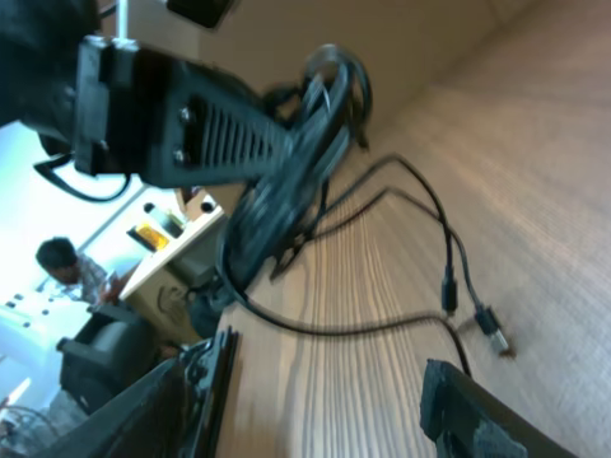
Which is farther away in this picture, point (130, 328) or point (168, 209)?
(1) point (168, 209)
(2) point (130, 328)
1
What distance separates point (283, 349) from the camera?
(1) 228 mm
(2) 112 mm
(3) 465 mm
3
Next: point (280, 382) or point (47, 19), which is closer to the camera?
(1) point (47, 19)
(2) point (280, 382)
1
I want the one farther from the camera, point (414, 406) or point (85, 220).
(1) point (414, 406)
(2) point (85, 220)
2
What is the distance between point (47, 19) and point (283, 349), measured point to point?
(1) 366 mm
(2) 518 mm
1
